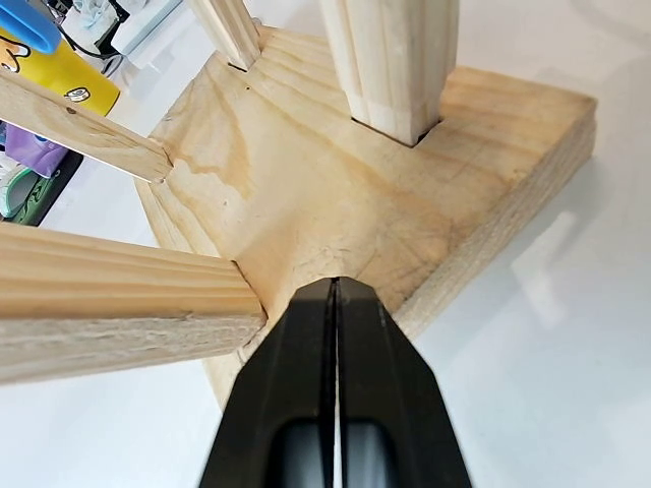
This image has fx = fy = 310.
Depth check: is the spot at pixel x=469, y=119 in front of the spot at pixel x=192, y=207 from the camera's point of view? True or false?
True
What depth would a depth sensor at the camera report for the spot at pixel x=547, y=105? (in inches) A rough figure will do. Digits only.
4
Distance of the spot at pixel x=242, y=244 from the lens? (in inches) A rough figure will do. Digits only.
6
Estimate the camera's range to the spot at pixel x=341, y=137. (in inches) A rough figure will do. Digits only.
5
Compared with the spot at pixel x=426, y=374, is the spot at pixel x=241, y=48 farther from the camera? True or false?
True
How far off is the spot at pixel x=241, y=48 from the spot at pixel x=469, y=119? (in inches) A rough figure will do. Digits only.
6
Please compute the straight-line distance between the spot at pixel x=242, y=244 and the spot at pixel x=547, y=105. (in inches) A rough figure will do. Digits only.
5
